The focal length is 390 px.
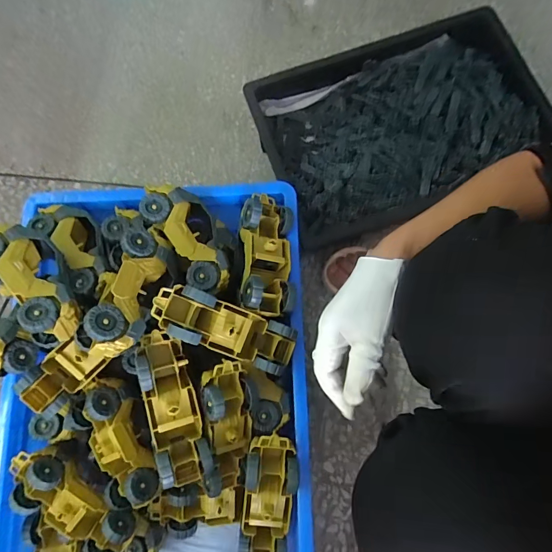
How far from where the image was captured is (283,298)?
482 millimetres

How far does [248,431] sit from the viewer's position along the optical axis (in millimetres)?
477

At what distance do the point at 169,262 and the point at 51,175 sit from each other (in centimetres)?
38.9

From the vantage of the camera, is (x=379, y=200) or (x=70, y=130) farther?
(x=70, y=130)

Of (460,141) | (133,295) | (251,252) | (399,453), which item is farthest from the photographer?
(460,141)

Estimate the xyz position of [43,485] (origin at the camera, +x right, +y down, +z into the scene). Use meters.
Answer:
(-0.272, 0.245, 0.431)

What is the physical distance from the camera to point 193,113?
706mm

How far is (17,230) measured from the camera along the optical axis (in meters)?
0.454

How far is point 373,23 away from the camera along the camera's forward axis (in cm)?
72.0

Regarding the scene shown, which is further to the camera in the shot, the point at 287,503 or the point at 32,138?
the point at 32,138

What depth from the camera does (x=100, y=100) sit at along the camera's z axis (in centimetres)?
72.5

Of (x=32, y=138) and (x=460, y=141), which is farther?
(x=32, y=138)

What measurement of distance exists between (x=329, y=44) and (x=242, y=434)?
0.676m

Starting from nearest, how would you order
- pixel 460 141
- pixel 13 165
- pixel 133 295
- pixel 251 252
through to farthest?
pixel 133 295 → pixel 251 252 → pixel 460 141 → pixel 13 165

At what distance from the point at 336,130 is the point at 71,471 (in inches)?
25.09

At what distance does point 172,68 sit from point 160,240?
0.409 m

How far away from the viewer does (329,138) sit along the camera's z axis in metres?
0.668

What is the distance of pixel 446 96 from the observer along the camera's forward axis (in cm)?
58.9

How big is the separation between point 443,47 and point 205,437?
66.6 centimetres

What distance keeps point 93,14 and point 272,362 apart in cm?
77.1

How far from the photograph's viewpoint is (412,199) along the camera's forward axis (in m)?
0.600

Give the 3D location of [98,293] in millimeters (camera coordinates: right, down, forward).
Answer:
(-230, 23, 489)

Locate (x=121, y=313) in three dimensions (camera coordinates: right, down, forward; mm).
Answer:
(-170, 41, 415)
